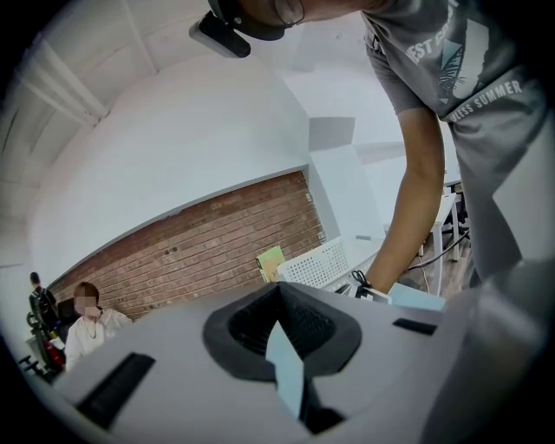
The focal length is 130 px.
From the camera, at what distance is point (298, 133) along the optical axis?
29.01 inches

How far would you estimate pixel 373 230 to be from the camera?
32.14 inches

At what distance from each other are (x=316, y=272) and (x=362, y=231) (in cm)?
50.5

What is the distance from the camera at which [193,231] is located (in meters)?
0.772

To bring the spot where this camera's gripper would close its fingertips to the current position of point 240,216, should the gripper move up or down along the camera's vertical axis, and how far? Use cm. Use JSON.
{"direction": "up", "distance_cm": 8.4}

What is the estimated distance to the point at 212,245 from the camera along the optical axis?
2.597 ft

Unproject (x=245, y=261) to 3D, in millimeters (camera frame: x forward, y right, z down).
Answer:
(827, -212, 267)

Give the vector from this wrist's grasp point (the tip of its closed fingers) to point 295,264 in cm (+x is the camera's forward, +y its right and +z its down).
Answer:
(40.4, 6.2, 12.5)

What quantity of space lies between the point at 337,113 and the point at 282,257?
0.948 meters

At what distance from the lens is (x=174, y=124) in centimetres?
64.4

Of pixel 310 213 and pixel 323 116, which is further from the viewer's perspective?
pixel 310 213

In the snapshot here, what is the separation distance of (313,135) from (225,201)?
684 mm

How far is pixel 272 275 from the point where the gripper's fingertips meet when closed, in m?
0.587

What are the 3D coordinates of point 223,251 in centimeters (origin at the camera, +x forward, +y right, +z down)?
(80.3, -35.6, 19.6)

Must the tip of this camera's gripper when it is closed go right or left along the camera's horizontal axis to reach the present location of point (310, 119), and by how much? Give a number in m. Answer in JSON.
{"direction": "right", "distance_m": 0.166}

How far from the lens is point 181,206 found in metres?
0.674

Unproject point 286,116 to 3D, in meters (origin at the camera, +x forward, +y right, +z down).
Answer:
(0.756, 0.058, -0.716)

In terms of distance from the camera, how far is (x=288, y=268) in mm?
510

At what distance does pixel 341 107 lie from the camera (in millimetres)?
649

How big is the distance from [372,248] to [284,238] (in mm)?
564

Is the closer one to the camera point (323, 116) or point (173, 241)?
point (323, 116)

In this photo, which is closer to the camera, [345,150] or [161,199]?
[161,199]

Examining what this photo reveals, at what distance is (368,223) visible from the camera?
31.86 inches

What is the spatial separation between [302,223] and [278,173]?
0.380 metres

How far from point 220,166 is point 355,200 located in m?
0.878
